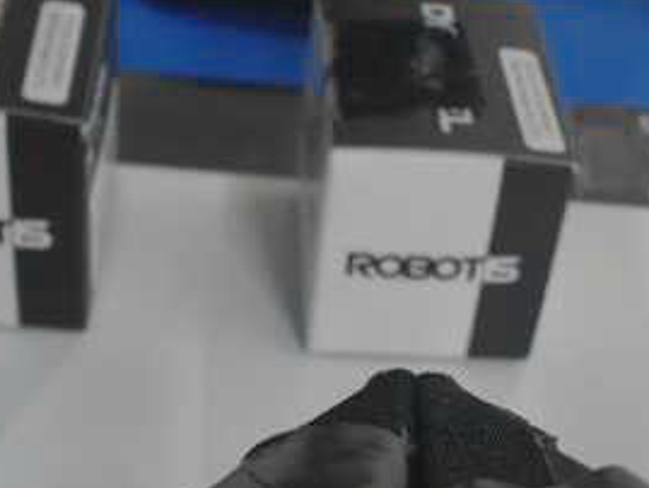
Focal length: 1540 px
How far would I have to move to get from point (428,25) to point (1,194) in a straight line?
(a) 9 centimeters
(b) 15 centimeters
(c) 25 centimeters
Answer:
(a)
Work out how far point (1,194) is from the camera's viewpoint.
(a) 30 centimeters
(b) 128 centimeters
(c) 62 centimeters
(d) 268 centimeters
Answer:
(a)
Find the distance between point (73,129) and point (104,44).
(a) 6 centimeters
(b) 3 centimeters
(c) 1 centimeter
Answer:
(b)
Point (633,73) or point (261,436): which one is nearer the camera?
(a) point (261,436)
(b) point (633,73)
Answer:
(a)
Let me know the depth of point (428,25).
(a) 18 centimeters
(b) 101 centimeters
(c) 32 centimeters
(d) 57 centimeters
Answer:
(c)
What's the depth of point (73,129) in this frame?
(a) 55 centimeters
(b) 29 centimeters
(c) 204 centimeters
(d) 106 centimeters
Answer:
(b)
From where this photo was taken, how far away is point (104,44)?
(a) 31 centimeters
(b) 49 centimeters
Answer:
(a)
